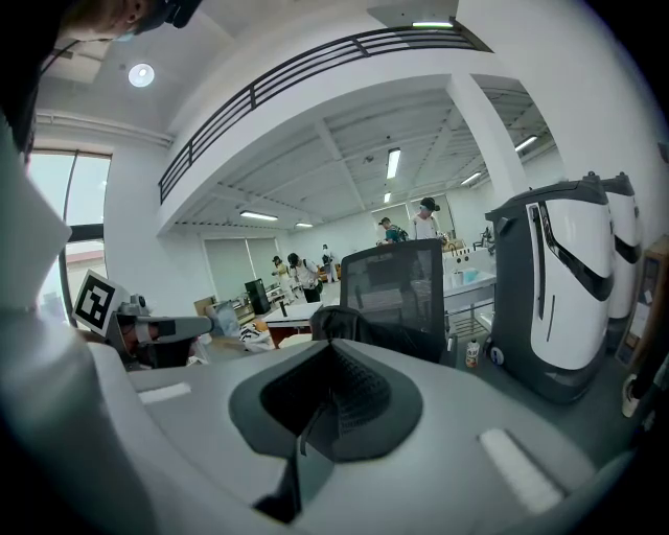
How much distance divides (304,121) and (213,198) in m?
2.374

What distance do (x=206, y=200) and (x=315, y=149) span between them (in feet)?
7.423

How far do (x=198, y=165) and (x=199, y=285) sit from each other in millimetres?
2910

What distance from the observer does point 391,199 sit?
5.136 metres

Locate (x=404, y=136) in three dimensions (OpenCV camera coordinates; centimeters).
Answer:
(119.9, -211.2, 207.9)

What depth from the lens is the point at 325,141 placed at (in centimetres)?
174.8

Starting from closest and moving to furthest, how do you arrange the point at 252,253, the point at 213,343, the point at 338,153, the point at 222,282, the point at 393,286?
the point at 393,286
the point at 338,153
the point at 213,343
the point at 222,282
the point at 252,253

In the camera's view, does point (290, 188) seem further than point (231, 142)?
Yes

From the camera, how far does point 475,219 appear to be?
13.713 ft

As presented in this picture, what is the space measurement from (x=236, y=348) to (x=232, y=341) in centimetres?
39.4

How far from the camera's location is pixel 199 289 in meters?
3.263

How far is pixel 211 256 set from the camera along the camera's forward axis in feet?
12.479

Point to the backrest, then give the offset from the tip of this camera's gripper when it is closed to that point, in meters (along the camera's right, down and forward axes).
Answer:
[394,283], offset (0.266, 0.029, 0.517)

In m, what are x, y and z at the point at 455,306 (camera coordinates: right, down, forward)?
(0.989, 0.345, 1.061)

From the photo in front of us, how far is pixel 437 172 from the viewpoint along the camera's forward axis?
12.203ft

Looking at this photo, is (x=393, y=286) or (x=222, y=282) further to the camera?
(x=222, y=282)

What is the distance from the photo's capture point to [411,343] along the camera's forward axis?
508 mm

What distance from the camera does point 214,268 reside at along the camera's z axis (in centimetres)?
383.9

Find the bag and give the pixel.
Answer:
[350,325]
